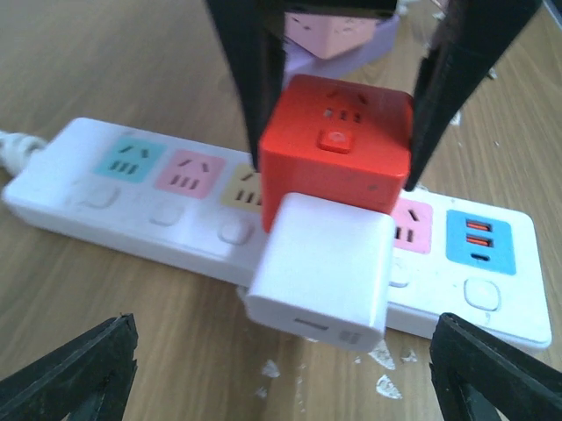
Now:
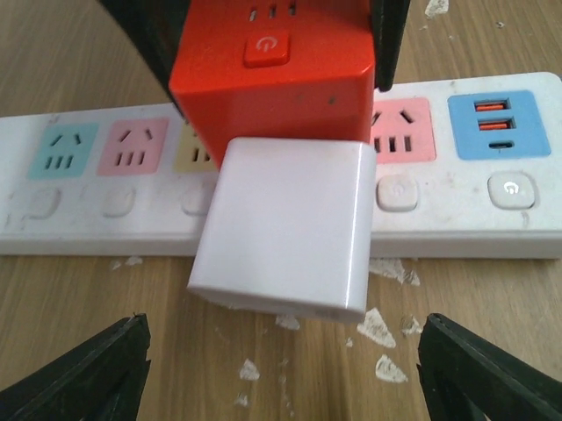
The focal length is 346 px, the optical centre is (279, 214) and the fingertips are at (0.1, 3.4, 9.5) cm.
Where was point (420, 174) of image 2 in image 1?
[414, 262]
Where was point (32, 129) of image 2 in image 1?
[106, 134]
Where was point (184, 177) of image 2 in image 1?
[226, 210]
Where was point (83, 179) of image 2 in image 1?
[141, 187]
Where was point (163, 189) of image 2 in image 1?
[207, 214]
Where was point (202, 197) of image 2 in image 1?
[238, 230]
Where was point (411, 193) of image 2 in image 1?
[405, 274]
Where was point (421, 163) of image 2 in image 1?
[417, 254]
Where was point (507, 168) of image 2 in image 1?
[481, 276]
